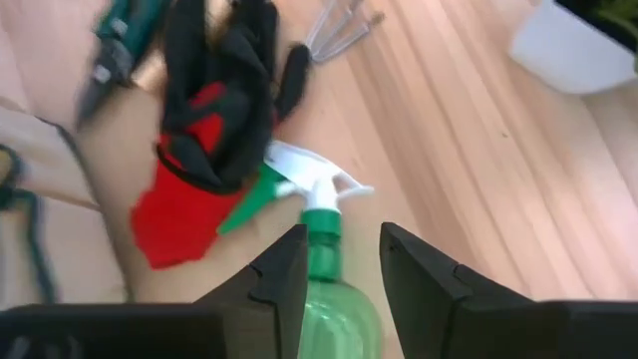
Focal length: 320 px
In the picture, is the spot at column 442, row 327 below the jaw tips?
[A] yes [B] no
A
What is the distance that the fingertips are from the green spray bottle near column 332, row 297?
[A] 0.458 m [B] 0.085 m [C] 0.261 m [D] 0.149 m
B
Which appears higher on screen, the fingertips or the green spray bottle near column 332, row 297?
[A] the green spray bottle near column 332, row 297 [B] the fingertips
B
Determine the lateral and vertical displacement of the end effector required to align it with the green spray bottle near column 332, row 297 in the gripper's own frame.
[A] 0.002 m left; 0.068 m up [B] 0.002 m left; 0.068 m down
B
